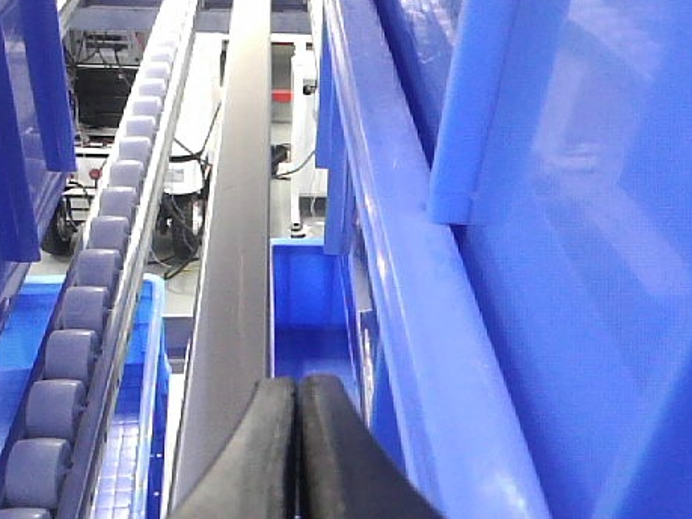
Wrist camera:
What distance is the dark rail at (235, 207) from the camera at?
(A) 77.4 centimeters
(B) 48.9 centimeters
(B)

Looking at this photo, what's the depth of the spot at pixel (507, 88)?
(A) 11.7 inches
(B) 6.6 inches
(B)

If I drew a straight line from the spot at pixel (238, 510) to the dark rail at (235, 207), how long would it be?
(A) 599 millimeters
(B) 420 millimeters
(B)

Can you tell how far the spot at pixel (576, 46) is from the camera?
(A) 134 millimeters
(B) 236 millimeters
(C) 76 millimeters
(A)

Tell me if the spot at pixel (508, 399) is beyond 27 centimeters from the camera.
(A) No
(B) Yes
(A)

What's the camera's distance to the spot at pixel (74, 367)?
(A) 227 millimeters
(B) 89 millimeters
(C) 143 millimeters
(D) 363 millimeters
(D)

